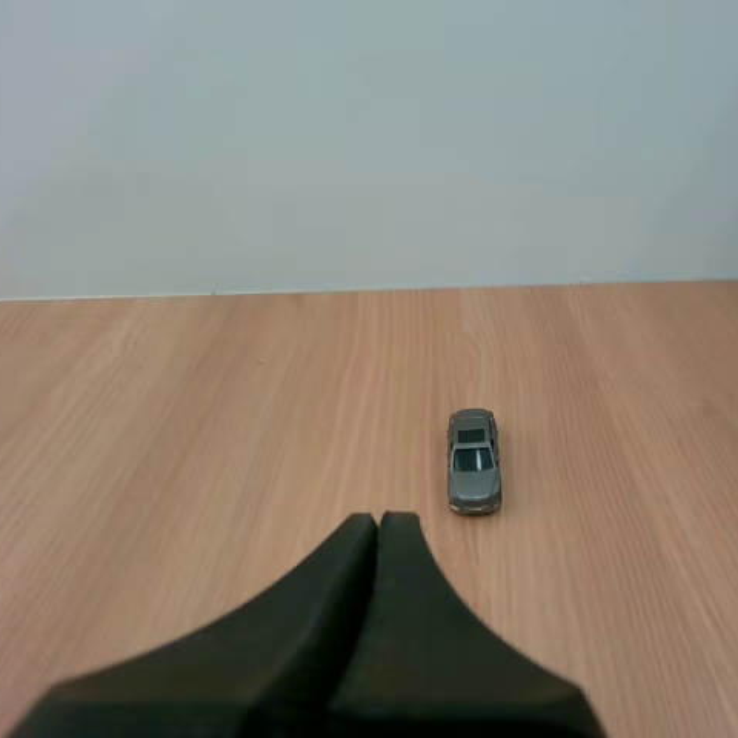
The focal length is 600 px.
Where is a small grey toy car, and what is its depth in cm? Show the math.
Location: (472, 431)
Opposite edges: (448, 461), (498, 461)
Size in the image = 498 - 448 = 50 px
Actual size ≈ 2.5 cm
Distance = focal length × actual size / size in the image = 600 × 2.5 / 50 = 30.0 cm
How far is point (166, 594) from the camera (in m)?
0.255
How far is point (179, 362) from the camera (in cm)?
40.4
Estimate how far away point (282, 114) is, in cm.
40.8
